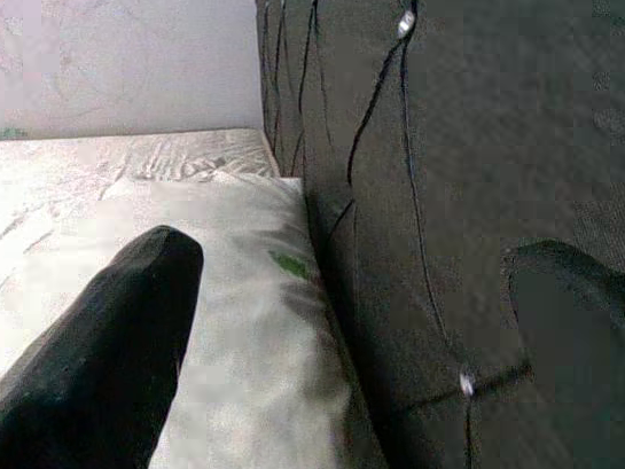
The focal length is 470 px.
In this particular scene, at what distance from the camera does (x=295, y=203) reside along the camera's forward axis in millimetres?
594

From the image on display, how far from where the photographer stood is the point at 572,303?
0.078 meters

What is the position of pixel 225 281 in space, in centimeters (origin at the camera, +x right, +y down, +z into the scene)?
(-6.7, 3.6, 36.1)

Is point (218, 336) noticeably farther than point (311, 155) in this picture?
No

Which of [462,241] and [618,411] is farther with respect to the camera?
[462,241]

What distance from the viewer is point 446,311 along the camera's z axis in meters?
0.264

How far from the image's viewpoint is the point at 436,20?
0.252m

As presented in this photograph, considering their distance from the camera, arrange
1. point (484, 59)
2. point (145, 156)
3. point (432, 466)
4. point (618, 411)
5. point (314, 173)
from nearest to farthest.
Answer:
point (618, 411) < point (484, 59) < point (432, 466) < point (314, 173) < point (145, 156)

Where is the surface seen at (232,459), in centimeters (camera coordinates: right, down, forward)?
(-3.8, 10.7, 22.4)

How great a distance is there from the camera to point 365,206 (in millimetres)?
410

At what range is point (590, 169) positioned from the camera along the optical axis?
151mm

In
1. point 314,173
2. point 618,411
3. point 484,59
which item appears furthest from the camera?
point 314,173

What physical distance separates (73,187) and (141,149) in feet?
0.857

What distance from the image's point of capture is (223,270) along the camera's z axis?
0.379m

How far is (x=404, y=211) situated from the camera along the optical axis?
0.315m

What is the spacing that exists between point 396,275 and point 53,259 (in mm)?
283

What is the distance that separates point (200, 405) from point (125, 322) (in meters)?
0.202

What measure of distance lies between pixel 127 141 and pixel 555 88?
1293 millimetres

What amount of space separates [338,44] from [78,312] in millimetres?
441

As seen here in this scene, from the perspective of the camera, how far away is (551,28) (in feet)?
0.542

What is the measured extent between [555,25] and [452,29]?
0.262ft

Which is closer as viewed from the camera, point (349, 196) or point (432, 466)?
point (432, 466)

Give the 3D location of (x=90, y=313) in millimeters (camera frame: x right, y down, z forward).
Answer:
(-32, 11, 67)
